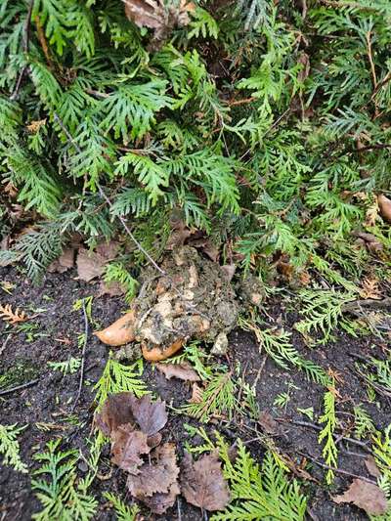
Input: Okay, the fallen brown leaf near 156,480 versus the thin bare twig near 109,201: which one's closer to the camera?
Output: the fallen brown leaf
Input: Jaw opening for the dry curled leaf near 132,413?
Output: 4.9 cm
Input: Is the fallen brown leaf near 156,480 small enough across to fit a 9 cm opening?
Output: yep
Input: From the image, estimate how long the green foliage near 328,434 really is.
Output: 8.8 cm
